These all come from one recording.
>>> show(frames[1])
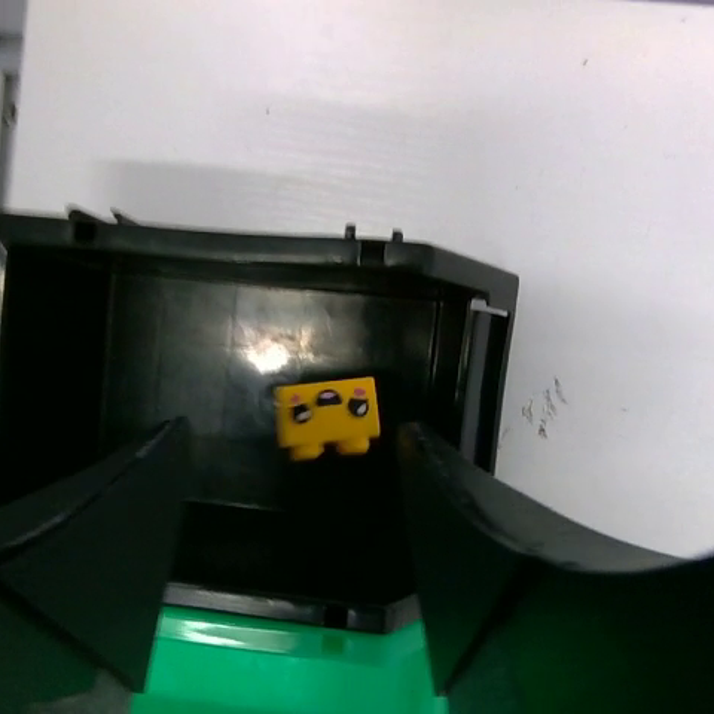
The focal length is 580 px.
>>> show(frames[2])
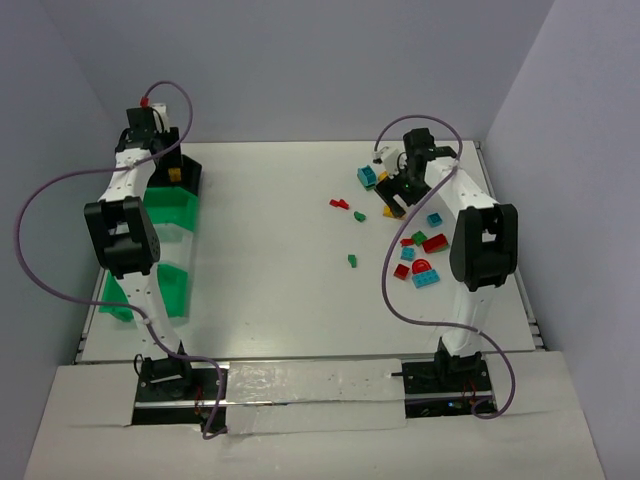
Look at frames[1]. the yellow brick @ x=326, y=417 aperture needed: 26 millimetres
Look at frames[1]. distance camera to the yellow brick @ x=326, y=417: 229 millimetres
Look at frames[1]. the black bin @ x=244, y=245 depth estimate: 177 millimetres
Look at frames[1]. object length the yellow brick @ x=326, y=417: 41 millimetres
